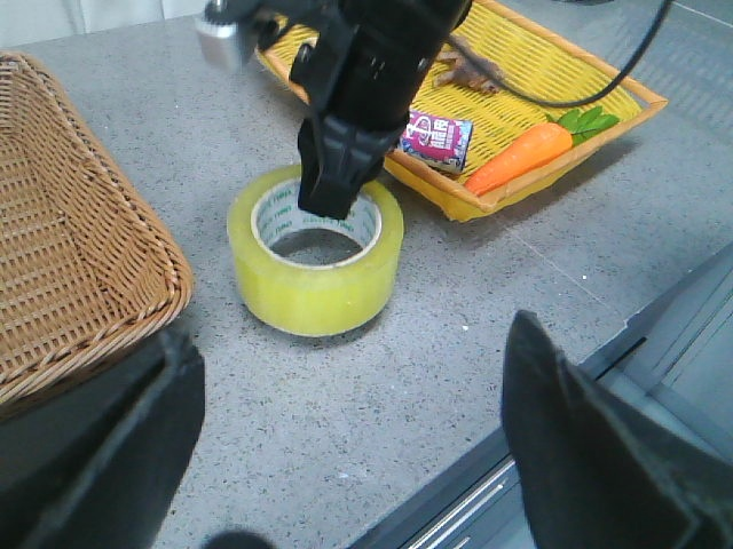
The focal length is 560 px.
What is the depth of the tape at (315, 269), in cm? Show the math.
Real size ≈ 11.1 cm
Edges: (228, 236), (396, 270)
Size in pixels = √((396 - 228)² + (270 - 236)²) = 171 px
Distance = focal length · real size / size in pixels = 560 · 11.1 / 171 = 36.4 cm
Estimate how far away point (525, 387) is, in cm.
10.4
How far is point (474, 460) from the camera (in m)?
0.348
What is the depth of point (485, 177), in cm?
47.5
